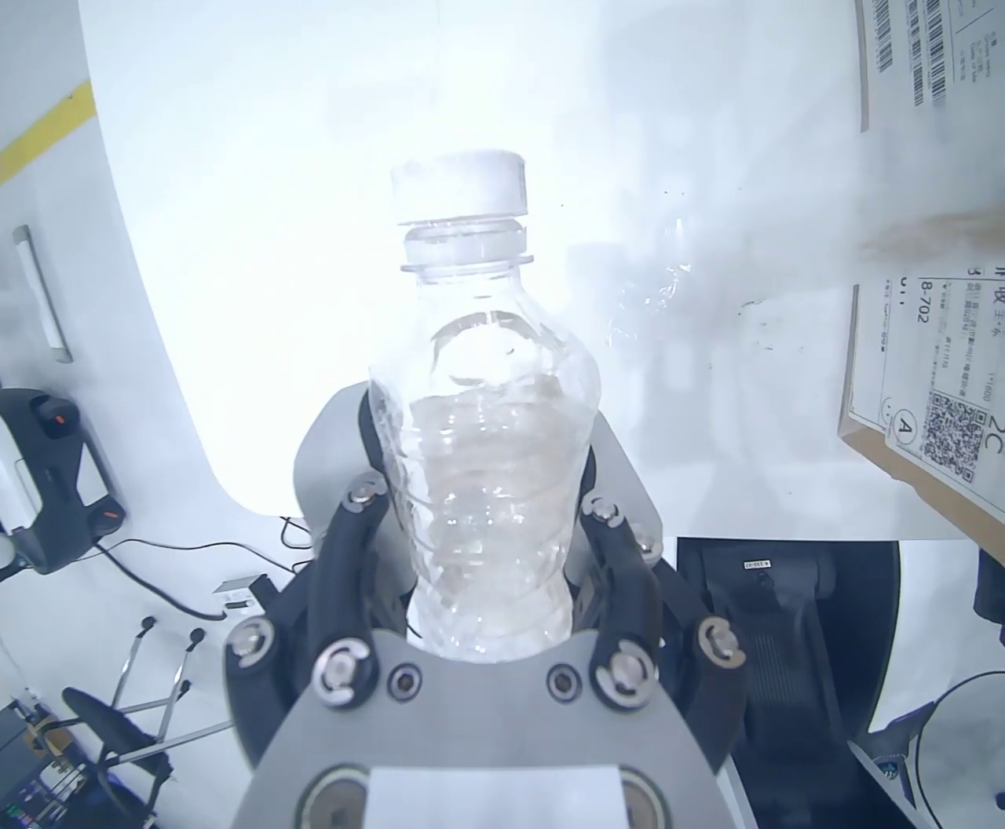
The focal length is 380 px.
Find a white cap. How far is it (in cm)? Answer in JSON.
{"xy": [480, 182], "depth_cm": 8.4}
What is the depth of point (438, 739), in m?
0.051
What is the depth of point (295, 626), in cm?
7.2
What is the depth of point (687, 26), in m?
0.162
